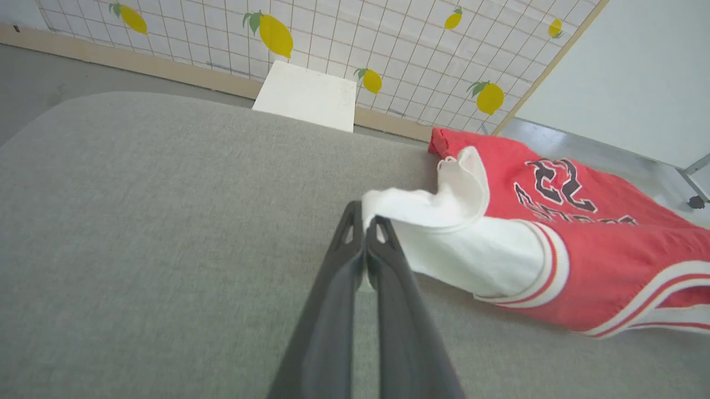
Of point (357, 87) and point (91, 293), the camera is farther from point (357, 87).
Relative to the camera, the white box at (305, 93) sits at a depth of 669 mm.
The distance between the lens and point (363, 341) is 146 mm.
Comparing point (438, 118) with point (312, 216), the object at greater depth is point (438, 118).
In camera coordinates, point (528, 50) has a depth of 661 mm.
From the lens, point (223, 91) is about 800 mm away.
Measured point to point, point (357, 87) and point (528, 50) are 439 mm apart.
